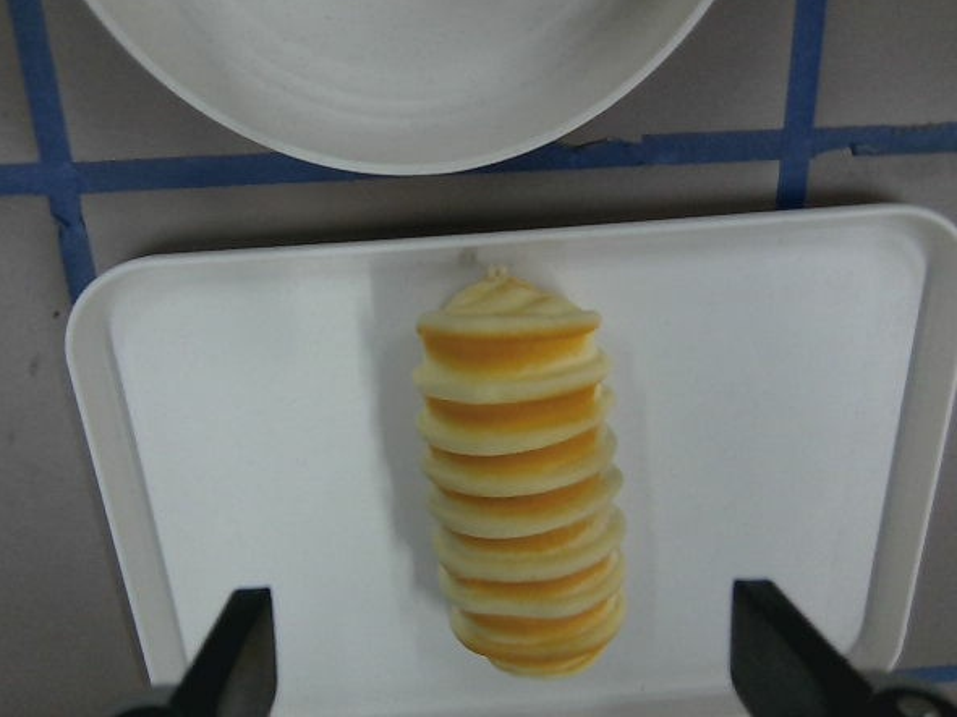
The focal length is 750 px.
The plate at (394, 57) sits 15.7 cm from the gripper's fingertips.
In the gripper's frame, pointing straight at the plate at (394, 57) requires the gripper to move up.
